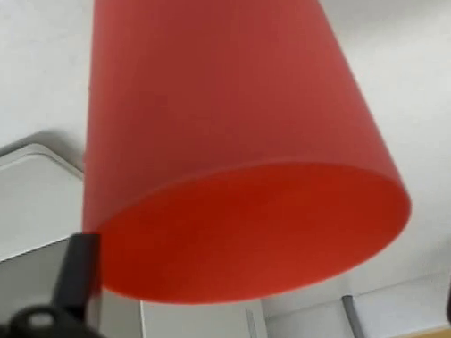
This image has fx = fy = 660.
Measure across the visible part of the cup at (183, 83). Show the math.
Actual size: about 7.1 cm
Edges: (89, 83), (355, 83)
Size in the image = 355 - 89 = 266 px
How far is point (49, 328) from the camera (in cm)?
11.3
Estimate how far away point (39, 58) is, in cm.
32.3
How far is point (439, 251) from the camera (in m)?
0.617
